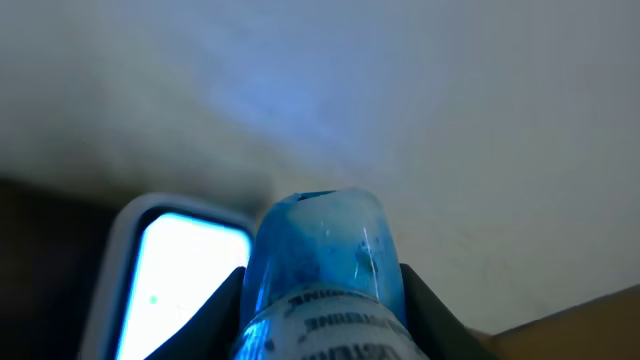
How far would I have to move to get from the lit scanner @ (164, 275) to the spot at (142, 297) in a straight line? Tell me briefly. Between the lit scanner @ (164, 275) and the spot at (142, 297), the distance is 0.5 in.
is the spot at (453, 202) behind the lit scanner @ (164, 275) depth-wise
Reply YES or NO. YES
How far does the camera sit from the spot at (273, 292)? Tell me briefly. The z-distance from the camera to the spot at (273, 292) is 3.1 in.
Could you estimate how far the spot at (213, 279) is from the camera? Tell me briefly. From where the picture was taken, the spot at (213, 279) is about 6.5 in away.
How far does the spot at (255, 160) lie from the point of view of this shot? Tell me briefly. The spot at (255, 160) appears at a camera distance of 7.9 in.
